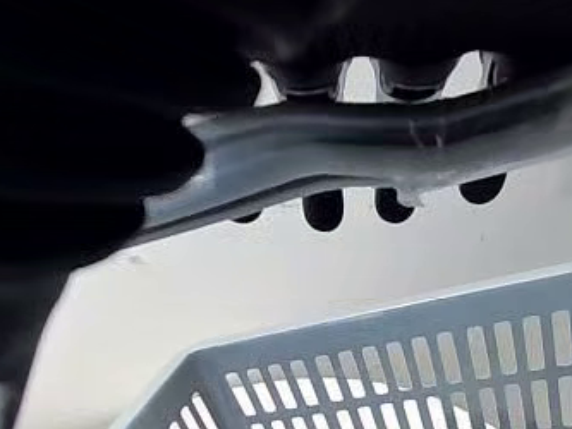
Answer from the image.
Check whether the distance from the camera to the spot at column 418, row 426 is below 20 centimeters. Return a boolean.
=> false
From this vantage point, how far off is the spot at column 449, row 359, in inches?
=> 11.7 inches
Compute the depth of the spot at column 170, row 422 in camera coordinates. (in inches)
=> 11.6 inches
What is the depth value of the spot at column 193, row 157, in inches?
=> 2.7 inches
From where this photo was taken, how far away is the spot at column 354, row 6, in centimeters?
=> 6.7 centimeters
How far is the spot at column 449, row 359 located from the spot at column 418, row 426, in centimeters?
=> 6.3 centimeters
